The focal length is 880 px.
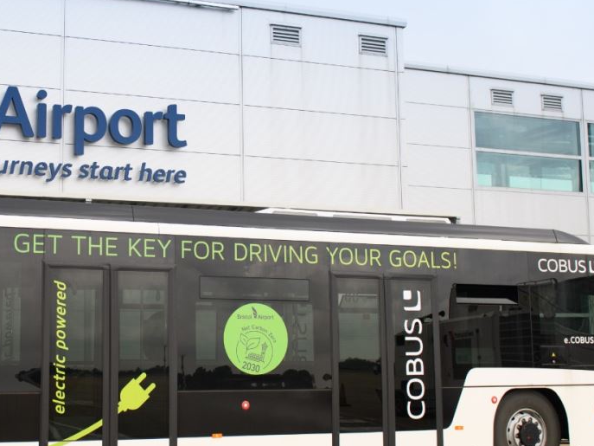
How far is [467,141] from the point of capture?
24.4m

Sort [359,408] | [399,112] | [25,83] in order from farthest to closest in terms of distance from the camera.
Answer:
[399,112]
[25,83]
[359,408]

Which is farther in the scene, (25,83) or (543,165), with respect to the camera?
(543,165)

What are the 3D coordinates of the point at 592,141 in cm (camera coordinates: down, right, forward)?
(-231, 825, 2674)

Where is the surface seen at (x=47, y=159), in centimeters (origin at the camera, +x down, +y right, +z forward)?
(-139, -543, 1861)

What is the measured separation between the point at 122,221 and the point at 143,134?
1053 centimetres

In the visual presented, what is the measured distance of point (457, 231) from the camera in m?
11.4

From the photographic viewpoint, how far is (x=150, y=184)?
19.7 m

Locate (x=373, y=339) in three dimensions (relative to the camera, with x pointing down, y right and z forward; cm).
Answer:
(136, 87, 1060)

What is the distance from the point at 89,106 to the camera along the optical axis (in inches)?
754

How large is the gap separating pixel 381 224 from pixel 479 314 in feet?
5.35

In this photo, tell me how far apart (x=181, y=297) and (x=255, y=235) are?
46.2 inches

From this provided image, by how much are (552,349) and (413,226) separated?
240 centimetres

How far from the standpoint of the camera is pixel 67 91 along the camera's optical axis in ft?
62.2

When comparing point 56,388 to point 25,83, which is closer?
point 56,388

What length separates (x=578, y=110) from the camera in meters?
26.5

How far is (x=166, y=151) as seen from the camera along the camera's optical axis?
65.3 feet

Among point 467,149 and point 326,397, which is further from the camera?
point 467,149

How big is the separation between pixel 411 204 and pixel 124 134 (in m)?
7.73

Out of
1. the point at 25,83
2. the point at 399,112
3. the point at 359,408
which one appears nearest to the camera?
the point at 359,408

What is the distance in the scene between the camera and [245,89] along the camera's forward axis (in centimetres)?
2099

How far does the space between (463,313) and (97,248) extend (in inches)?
184

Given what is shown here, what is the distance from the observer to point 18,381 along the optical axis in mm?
8515
